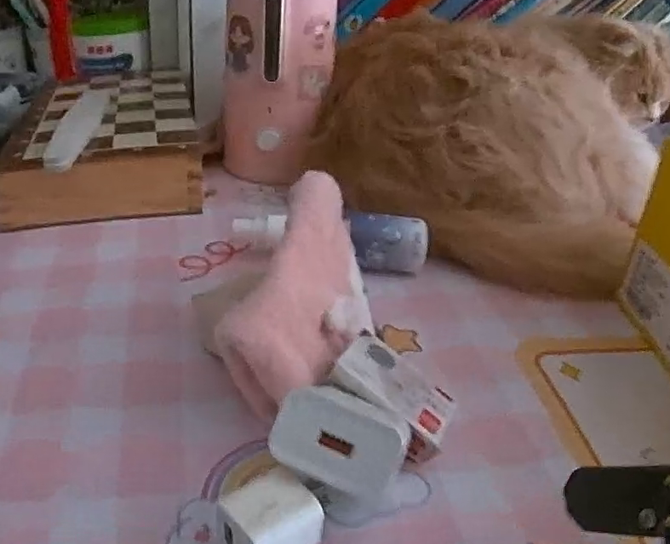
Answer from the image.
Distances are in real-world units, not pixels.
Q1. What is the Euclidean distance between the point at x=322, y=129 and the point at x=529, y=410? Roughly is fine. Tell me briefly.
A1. Around 26 cm, point to point.

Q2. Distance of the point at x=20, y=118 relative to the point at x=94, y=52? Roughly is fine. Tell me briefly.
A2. roughly 16 cm

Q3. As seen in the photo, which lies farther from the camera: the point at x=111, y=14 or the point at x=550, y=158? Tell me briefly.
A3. It's the point at x=111, y=14.

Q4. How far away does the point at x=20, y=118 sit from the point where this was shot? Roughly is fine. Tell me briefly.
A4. 50 cm from the camera.

